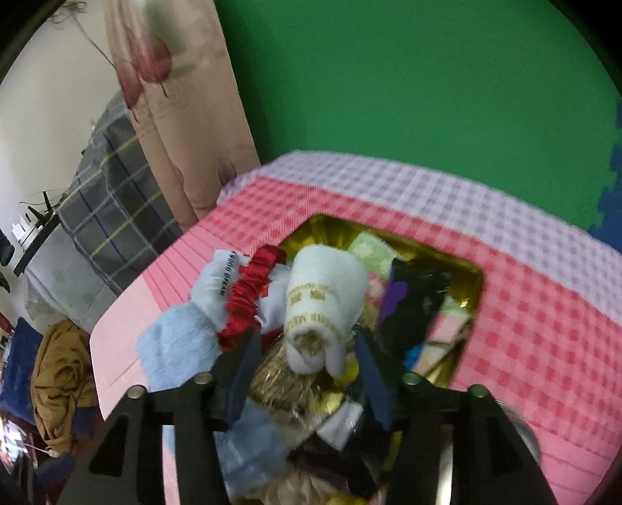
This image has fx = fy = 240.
Prompt: Depth-wise, how much farther is the red scrunchie near (250, 295) than the rolled white towel near (324, 306)? A rough figure will do.
Response: 6 cm

Prompt: Please compare point (210, 150) and point (400, 342) and say which is nearer to the camera.
Response: Point (400, 342)

Prompt: What distance separates point (322, 195) from the camera? A rough figure will do.
Response: 35 cm

Prompt: If you stretched a string from the tin near (474, 272) straight to the rolled white towel near (324, 306), how long would it be? A rough figure will do.
Response: 12 cm

Prompt: Depth check: is the tin near (474, 272) in front of point (222, 130) from the camera's point of view?
Response: Yes

Prompt: Work out how far point (369, 371) is from the camera's viewpoint. A rough figure will do.
Response: 9 cm

Prompt: Tell me how far into the scene point (337, 237) sits, measured from the camera. A rough figure will do.
Response: 23 cm

Prompt: Estimate how far from the lens point (142, 255) is. A rough figure will do.
Response: 63 cm

